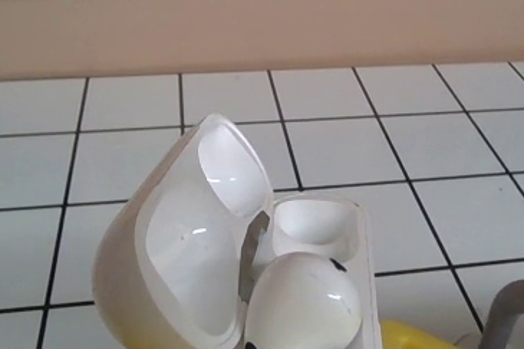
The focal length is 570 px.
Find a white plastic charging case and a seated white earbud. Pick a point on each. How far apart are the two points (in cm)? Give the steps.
White plastic charging case: pixel (203, 227), depth ≈ 8.4 cm
Seated white earbud: pixel (305, 302), depth ≈ 7.2 cm
Offset in the image plane ≈ 1.7 cm
Depth offset = 8.4 - 7.2 = 1.2 cm
Straight-line distance = sqrt(offset in the image plane^2 + depth offset^2) = sqrt(1.7^2 + 1.2^2) = 2.1 cm
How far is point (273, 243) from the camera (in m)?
0.101
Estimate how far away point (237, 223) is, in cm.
9.4
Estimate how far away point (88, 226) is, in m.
0.453
